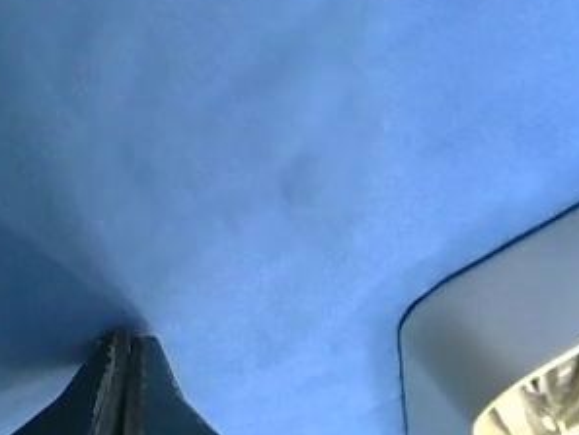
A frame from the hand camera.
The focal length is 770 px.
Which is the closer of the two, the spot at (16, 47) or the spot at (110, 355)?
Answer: The spot at (16, 47).
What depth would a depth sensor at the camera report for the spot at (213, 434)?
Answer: 92 mm.
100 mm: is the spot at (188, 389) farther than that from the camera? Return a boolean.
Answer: True
